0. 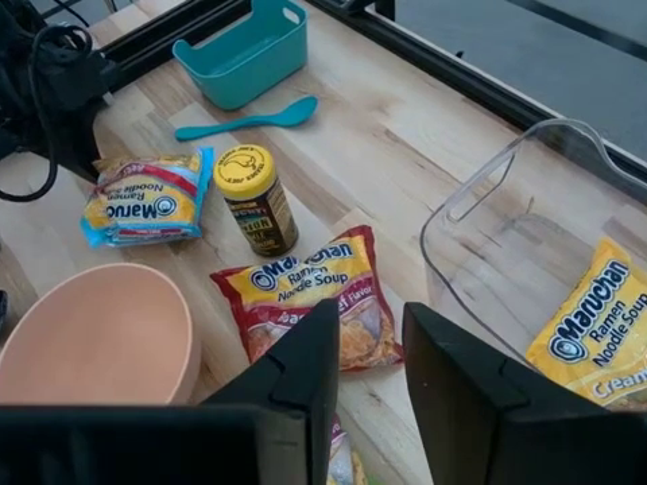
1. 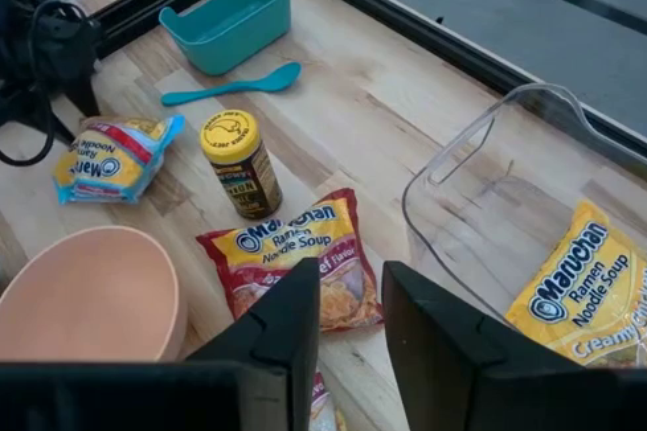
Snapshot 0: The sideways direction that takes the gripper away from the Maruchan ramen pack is right.
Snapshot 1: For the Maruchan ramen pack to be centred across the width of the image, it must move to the left.
